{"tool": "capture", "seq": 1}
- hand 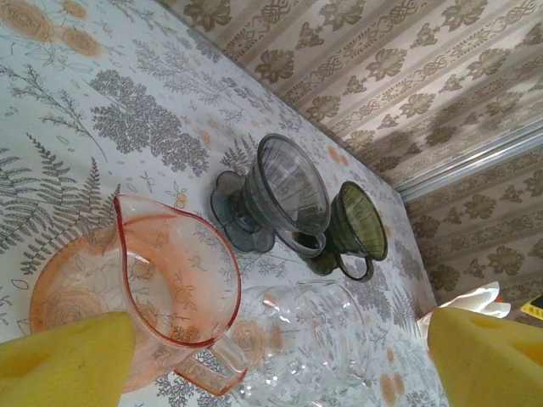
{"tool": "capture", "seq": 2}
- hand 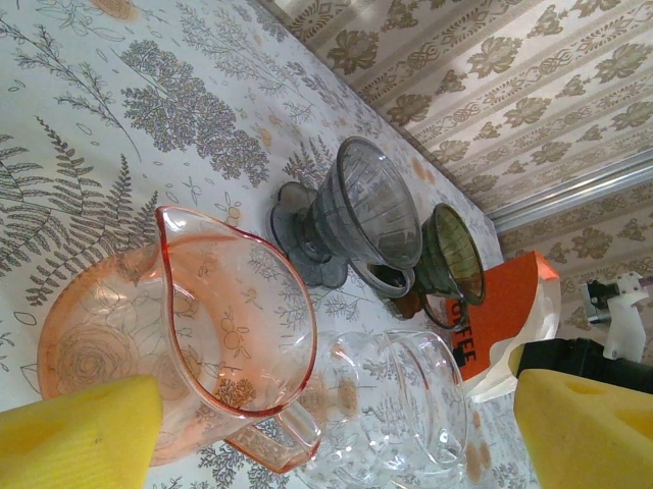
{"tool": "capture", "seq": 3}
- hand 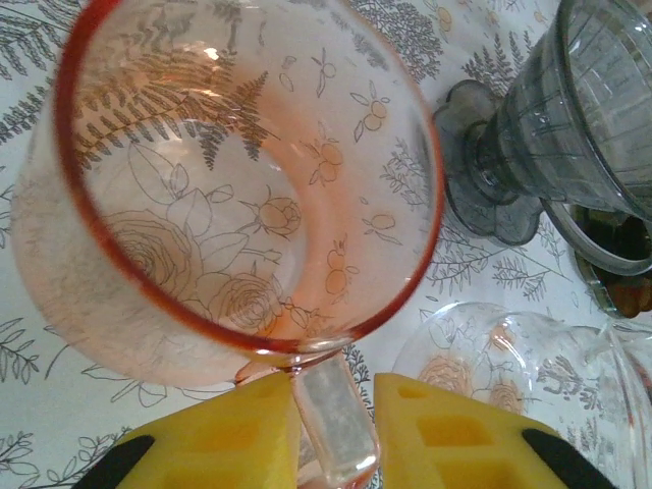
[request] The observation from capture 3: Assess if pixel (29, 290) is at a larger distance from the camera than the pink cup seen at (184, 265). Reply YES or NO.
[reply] NO
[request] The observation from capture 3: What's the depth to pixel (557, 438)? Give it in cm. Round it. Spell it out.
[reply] six centimetres
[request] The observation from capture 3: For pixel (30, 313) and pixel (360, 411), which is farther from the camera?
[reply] pixel (30, 313)
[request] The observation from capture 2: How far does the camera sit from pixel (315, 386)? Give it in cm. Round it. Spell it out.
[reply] twenty-nine centimetres
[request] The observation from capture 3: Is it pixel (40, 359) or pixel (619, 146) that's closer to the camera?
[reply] pixel (40, 359)
